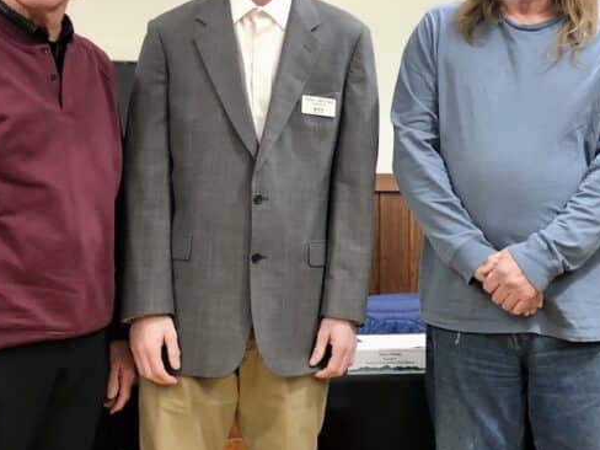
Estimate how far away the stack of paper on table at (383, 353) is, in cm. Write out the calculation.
Endpoints: (355, 353), (425, 352)
Actual size ≈ 18.3 cm
Size in pixels = sqrt((425 - 355)^2 + (353 - 352)^2) = 70 px
Focal length ≈ 900 px
Distance from the camera = focal length * actual size / size in pixels = 900 * 18.3 / 70 = 235.3 cm
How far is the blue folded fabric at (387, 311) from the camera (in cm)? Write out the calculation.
Endpoints: (359, 330), (424, 328)
Actual size ≈ 25.1 cm
Size in pixels = sqrt((424 - 359)^2 + (330 - 328)^2) = 65 px
Distance from the camera = focal length * actual size / size in pixels = 900 * 25.1 / 65 = 347.5 cm
